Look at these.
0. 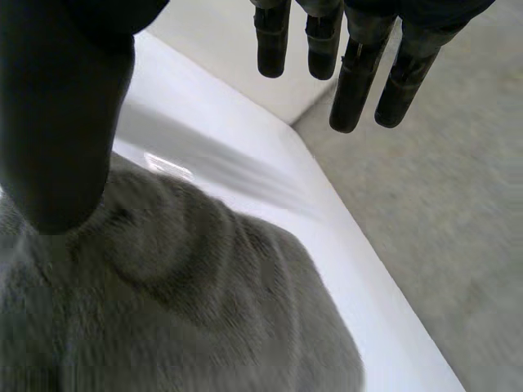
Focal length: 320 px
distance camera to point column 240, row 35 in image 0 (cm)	67.1
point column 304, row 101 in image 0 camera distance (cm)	88.1
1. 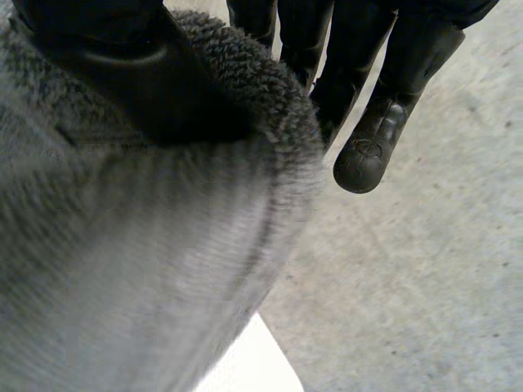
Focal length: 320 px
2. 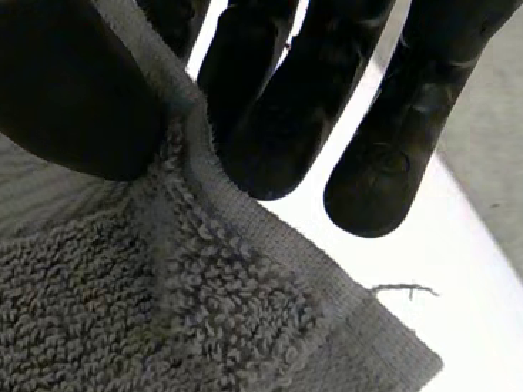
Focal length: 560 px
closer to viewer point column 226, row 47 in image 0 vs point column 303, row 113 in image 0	point column 226, row 47 in image 0
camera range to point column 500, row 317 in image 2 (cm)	48.5
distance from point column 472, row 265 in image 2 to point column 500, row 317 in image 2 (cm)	4.7
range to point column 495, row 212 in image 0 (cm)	56.6
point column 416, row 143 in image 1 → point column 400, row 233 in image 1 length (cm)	17.2
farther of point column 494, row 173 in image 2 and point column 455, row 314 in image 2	point column 494, row 173 in image 2
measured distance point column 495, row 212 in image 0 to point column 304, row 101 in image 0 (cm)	51.7
